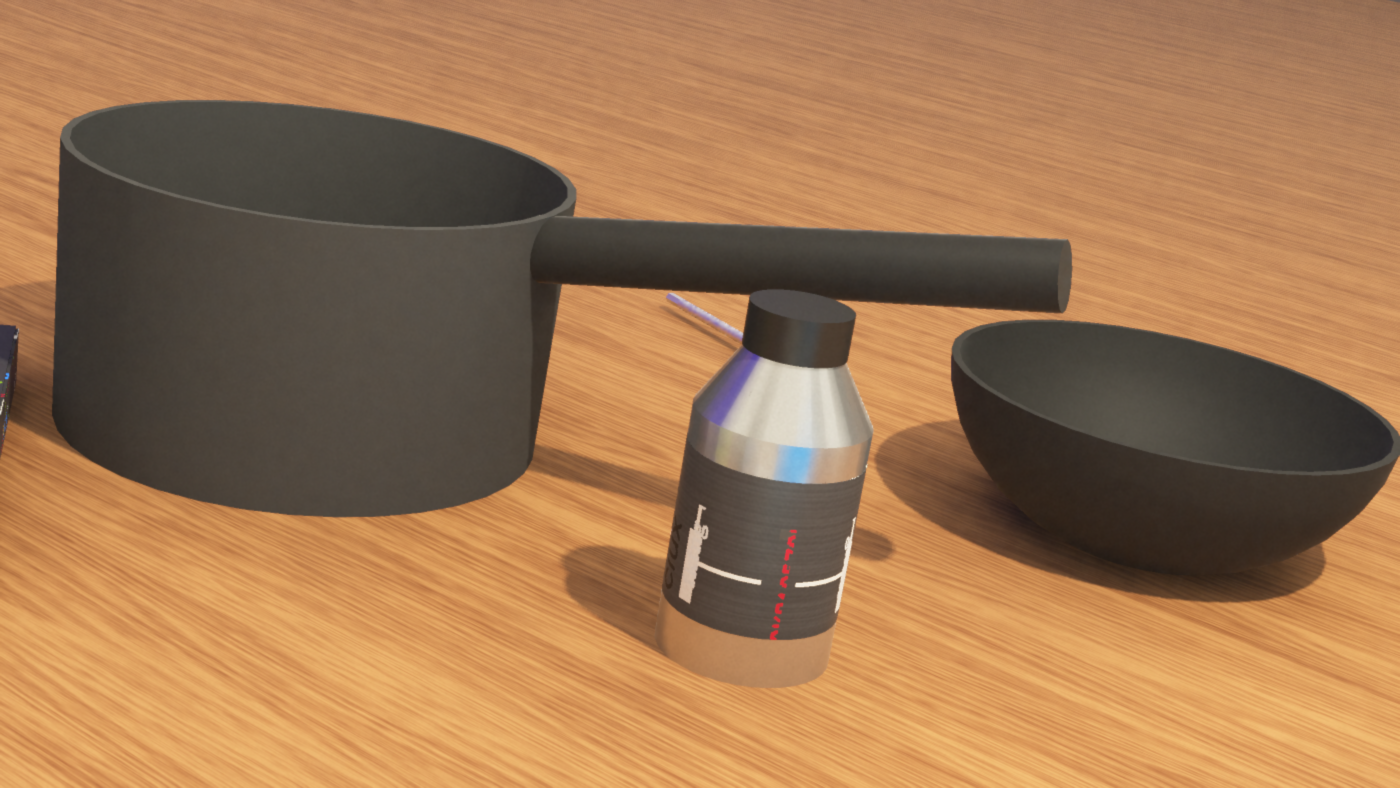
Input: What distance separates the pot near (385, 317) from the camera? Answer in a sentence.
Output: It's about 24.1 inches away.
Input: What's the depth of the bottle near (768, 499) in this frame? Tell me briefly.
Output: Approximately 21.5 inches.
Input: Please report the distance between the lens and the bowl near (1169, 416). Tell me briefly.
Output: Roughly 30.8 inches from the viewpoint.
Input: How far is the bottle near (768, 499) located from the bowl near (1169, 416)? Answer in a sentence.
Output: I get 11.3 inches.
